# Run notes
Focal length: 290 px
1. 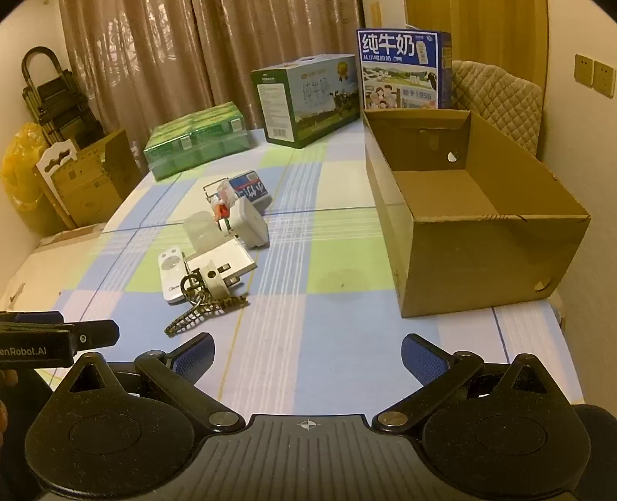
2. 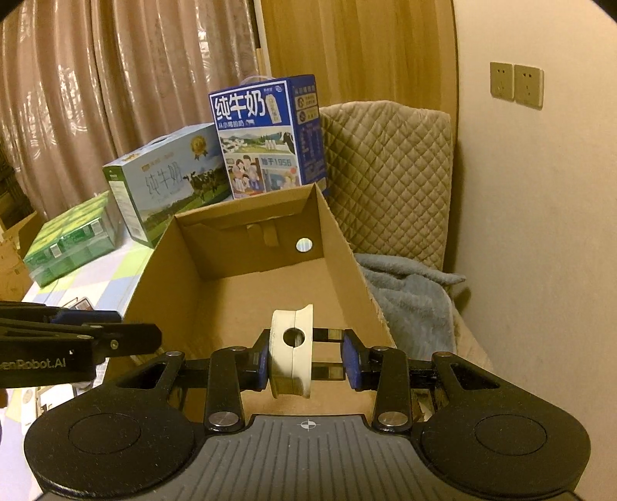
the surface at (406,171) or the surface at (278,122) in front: the surface at (278,122)
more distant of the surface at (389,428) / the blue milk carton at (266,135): the blue milk carton at (266,135)
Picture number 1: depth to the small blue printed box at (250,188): 0.462 m
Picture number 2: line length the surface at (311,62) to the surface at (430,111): 0.318 m
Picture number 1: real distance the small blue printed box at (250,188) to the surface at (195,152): 0.310 m
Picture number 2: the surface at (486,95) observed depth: 0.520 m
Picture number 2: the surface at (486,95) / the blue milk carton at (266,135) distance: 0.550 m
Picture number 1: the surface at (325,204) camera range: 0.477 m
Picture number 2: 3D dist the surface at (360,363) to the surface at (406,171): 0.683 m
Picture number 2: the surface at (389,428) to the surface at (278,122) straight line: 0.545 m
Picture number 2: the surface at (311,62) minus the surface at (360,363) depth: 0.453 m
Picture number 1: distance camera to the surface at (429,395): 0.065 m
